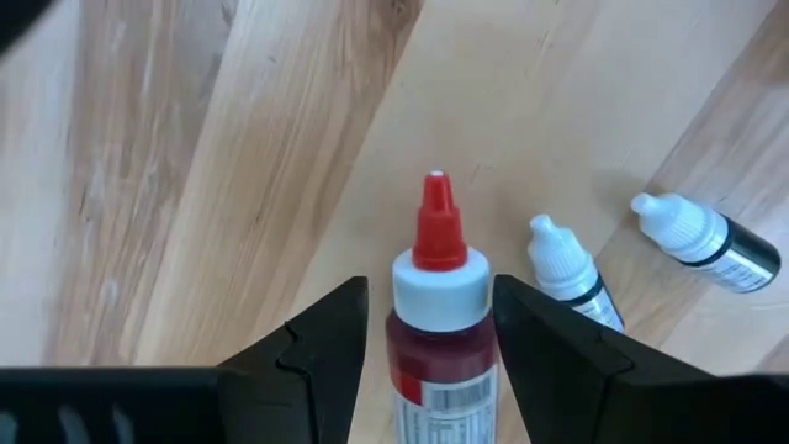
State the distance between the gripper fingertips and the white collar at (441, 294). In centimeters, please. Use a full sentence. The separation between the fingertips and the white collar at (441, 294) measures 1.0 cm.
